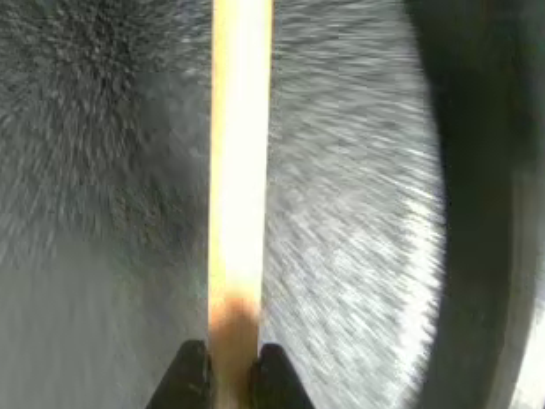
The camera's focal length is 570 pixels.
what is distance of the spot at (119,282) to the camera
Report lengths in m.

0.114

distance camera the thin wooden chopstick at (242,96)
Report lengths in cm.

7.7

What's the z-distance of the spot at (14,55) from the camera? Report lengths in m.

0.088

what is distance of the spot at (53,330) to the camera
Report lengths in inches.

4.6

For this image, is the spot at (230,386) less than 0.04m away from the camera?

No

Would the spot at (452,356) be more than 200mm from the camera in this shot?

No

